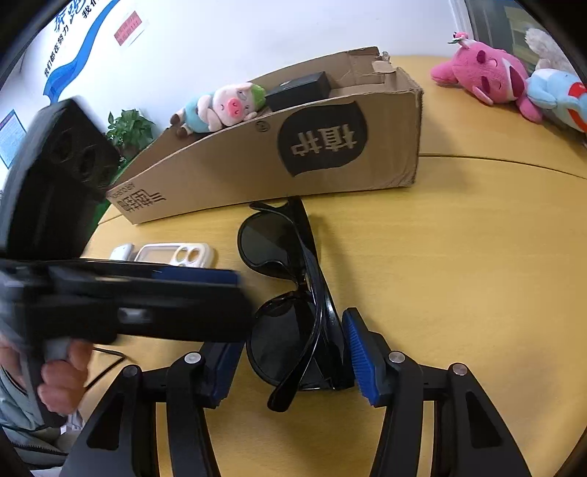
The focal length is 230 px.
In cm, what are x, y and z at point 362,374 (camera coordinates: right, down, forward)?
(2.7, 4.7, 7.8)

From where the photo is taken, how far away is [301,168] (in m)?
0.169

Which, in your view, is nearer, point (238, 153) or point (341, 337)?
point (341, 337)

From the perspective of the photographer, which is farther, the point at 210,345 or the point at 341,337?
the point at 341,337

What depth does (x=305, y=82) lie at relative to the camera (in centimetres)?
29.7

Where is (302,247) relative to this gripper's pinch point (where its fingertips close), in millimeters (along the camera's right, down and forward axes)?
(4, -42, 5)

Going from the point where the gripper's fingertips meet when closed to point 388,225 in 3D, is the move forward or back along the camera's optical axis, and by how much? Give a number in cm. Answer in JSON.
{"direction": "forward", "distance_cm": 2.6}

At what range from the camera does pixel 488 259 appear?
0.110 metres

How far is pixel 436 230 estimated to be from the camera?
0.450 ft

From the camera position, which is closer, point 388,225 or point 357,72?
point 388,225

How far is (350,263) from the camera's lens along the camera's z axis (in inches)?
5.89

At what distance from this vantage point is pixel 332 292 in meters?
0.143

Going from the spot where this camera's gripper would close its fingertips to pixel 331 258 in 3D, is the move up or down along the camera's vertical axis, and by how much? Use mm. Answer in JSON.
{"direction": "up", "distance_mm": 34}

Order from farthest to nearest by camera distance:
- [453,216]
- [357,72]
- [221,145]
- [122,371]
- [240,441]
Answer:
[357,72] > [221,145] > [453,216] > [240,441] > [122,371]

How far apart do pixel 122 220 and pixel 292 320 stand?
50.9 cm

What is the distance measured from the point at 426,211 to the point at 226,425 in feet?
0.681

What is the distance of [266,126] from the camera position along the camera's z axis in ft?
0.454

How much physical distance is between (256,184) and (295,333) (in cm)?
13.8

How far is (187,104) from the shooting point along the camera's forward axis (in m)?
0.369

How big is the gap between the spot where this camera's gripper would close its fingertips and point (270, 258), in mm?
40

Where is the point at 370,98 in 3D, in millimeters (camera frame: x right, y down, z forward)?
(46, -95, 106)

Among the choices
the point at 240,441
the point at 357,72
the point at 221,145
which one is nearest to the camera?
the point at 240,441

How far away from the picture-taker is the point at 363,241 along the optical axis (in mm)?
155

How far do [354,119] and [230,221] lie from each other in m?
0.155

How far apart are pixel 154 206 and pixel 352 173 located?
0.260m

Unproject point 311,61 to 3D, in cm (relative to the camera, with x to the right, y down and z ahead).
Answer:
(3.3, -38.3, 32.3)

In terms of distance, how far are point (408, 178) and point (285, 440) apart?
0.659ft
